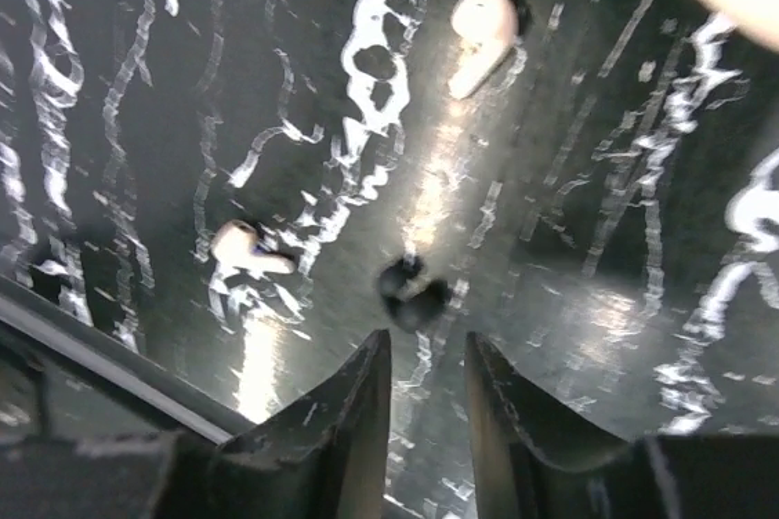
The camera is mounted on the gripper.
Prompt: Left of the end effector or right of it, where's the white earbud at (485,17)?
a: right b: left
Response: a

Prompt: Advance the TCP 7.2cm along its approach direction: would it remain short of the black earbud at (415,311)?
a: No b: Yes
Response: a

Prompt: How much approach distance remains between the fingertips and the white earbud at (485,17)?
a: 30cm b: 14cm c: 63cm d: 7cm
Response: d

